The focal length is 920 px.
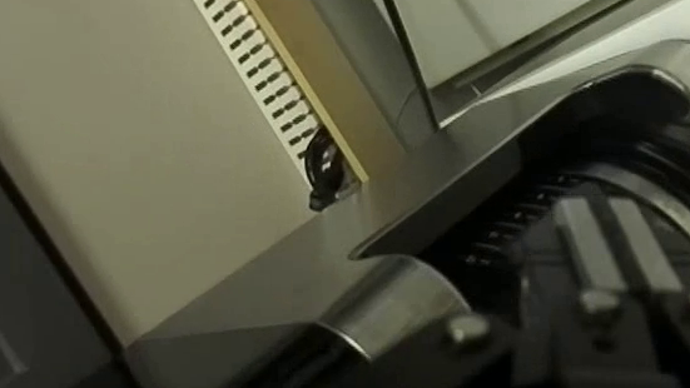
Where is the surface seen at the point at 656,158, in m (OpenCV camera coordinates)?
(0.155, -0.018, 0.443)

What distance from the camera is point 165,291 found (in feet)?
2.232

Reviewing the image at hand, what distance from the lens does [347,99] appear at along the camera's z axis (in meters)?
0.724

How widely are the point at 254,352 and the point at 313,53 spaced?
44.2 cm

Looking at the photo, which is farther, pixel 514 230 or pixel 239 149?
pixel 239 149

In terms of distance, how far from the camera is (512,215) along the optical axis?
1.373 feet

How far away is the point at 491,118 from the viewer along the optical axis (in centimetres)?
53.2

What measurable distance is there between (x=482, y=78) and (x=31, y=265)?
380mm

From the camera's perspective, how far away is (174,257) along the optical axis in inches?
27.17

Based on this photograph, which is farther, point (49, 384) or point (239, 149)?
point (239, 149)

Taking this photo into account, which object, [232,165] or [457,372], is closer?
[457,372]

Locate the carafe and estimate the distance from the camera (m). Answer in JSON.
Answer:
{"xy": [669, 199], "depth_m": 0.423}

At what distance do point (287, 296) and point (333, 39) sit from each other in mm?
406

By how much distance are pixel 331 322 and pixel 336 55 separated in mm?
454

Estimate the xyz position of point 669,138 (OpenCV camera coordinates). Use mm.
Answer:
(161, -28, 442)

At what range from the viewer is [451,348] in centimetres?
11.6

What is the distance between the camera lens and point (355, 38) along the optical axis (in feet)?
2.565

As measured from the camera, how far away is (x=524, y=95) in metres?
0.538
